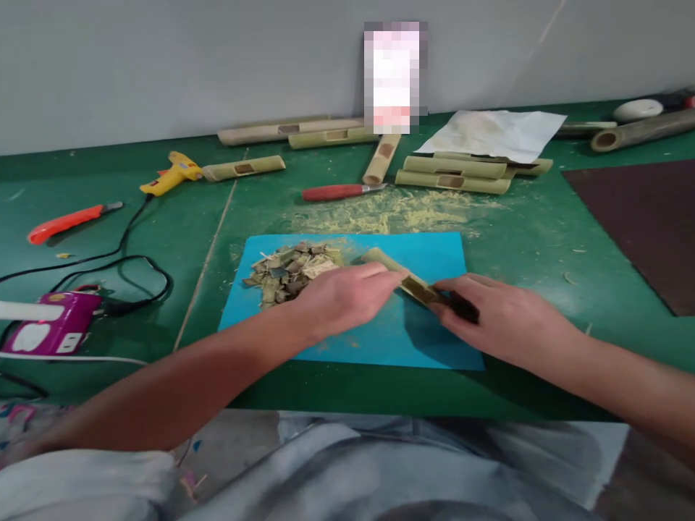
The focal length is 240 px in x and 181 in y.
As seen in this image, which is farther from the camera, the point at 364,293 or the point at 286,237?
the point at 286,237

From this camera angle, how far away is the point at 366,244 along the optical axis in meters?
0.32

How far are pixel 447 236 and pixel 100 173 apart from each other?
680 mm

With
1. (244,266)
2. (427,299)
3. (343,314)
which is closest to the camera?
(343,314)

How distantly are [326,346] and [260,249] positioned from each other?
0.635 ft

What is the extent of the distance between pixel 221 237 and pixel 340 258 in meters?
0.20

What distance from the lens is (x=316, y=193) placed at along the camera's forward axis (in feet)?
1.14

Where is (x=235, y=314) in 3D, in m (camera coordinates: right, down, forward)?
(-0.140, 0.090, 0.298)

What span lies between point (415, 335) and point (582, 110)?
56.9cm

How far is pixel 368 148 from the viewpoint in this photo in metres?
0.42

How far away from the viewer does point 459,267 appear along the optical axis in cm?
28.7

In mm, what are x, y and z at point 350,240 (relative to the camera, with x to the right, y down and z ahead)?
(4, -37, 328)

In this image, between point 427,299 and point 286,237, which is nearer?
point 427,299

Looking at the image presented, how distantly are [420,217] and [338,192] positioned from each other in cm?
13.0

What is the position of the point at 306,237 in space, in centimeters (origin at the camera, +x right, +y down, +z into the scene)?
(-5.9, -4.4, 34.1)

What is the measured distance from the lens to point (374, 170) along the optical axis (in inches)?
14.39

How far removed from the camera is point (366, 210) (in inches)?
13.86

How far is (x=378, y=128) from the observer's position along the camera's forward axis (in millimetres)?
434

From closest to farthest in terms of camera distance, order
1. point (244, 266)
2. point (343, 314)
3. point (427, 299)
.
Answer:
1. point (343, 314)
2. point (427, 299)
3. point (244, 266)

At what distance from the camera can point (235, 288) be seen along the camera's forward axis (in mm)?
313

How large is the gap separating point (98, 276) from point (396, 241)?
447 mm

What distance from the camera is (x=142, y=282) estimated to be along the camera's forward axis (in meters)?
0.34
